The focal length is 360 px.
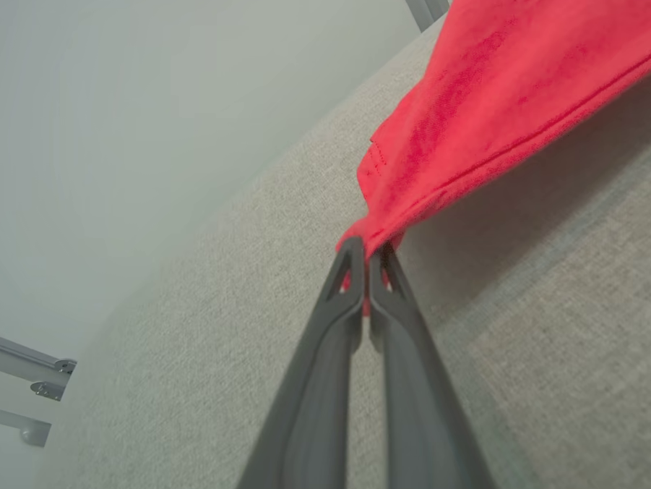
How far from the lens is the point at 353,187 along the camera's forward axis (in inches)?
8.57

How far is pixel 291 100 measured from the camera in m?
0.60

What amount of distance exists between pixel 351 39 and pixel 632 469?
63.5 cm

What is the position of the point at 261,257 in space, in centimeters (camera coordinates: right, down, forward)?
(-4.2, 0.8, 24.1)

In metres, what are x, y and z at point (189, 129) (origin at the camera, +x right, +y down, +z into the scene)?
(-0.222, -0.189, 0.588)

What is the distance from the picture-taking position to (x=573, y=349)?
4.06 inches

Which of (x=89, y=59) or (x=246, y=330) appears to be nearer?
(x=246, y=330)

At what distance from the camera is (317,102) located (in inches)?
24.20

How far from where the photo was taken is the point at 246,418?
17.2cm

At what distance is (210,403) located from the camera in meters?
0.19

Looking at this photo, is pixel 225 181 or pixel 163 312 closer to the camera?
pixel 163 312

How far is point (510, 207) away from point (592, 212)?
3.0cm

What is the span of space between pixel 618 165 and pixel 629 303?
0.181 feet

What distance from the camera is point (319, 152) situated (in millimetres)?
282

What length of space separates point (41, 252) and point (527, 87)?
76.6cm

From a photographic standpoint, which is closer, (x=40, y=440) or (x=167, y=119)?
(x=167, y=119)

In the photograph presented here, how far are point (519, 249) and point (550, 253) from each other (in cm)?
1.1

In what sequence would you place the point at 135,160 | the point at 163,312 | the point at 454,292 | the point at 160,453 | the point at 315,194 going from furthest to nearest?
the point at 135,160 → the point at 163,312 → the point at 315,194 → the point at 160,453 → the point at 454,292

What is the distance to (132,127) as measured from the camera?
1.855ft

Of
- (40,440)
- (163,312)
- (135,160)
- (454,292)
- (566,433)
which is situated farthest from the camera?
(40,440)

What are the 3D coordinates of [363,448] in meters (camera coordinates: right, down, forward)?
(0.014, 0.073, 0.129)

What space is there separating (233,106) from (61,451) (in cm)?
49.3

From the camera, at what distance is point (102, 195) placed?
61.1 cm
